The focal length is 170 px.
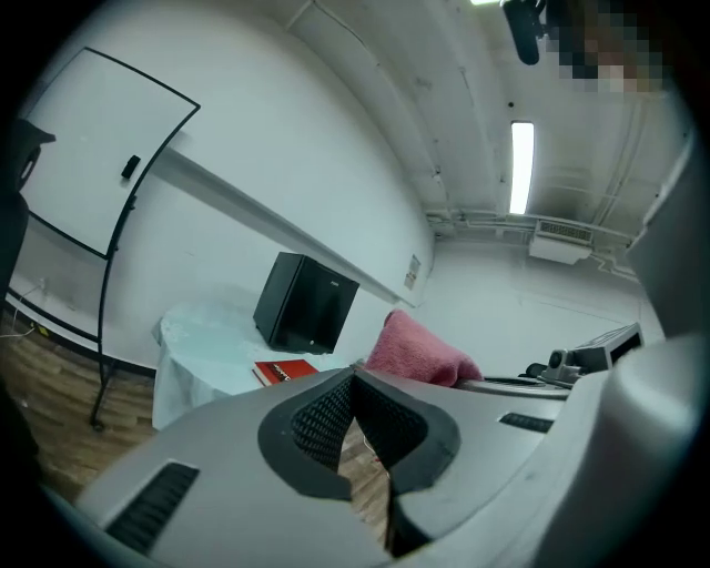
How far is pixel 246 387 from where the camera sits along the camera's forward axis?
39.4cm

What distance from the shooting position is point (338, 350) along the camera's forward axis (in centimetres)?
201.4

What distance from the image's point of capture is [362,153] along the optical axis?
4.732ft

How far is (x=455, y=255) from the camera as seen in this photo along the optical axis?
3.084 meters

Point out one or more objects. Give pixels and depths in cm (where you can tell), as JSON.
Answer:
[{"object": "book", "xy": [286, 372], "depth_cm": 52.7}, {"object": "cloth", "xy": [416, 347]}]

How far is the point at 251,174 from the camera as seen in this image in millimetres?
844

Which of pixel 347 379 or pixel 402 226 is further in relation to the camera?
pixel 402 226

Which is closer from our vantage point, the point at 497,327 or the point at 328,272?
the point at 328,272

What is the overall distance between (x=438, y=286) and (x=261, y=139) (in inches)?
133.69

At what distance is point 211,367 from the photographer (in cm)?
38.4

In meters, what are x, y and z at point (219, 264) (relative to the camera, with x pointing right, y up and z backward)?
(-0.914, 0.131, -0.943)

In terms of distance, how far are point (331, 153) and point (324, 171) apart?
193 millimetres

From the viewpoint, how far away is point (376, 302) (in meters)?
2.371

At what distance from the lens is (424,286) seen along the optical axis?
10.674 ft

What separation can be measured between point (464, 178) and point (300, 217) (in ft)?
7.516

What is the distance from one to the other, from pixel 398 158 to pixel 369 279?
1655mm

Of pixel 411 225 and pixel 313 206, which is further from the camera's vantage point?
pixel 411 225

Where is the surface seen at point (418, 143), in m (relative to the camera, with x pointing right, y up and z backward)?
(0.736, 1.623, -1.527)
